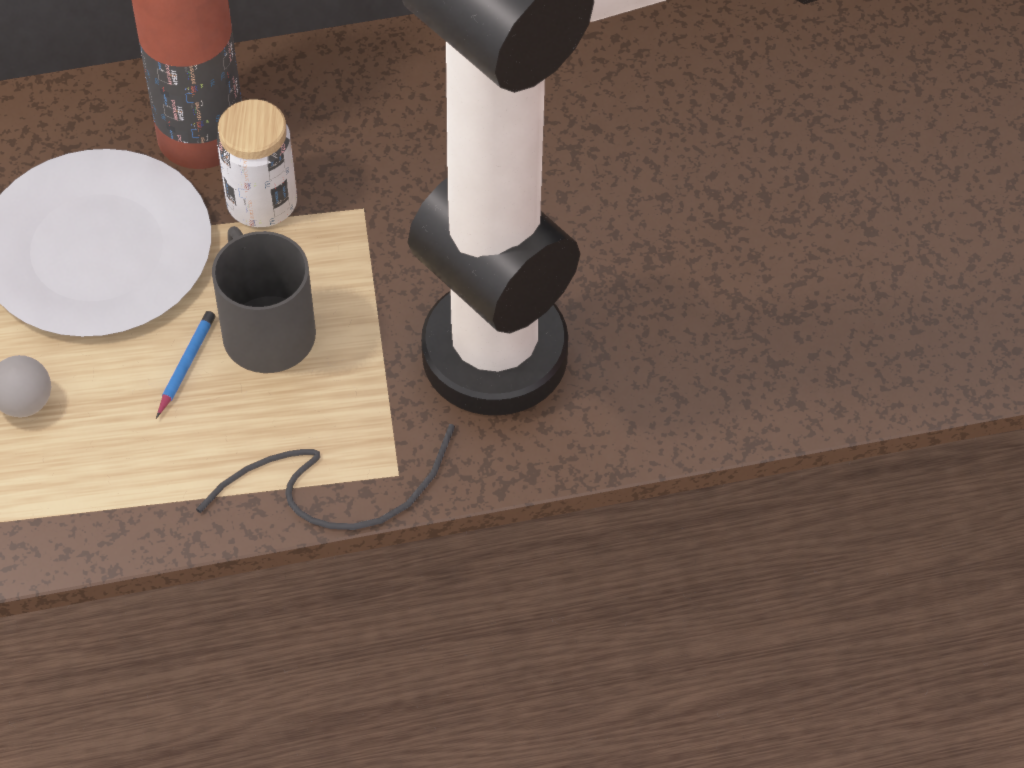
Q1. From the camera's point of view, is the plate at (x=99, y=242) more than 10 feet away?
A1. nope

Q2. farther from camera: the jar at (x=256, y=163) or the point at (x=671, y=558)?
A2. the point at (x=671, y=558)

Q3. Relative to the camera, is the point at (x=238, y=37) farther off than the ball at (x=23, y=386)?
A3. yep

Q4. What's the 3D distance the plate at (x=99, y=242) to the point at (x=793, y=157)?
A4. 2.2 feet

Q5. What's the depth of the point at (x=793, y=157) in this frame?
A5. 8.5 feet

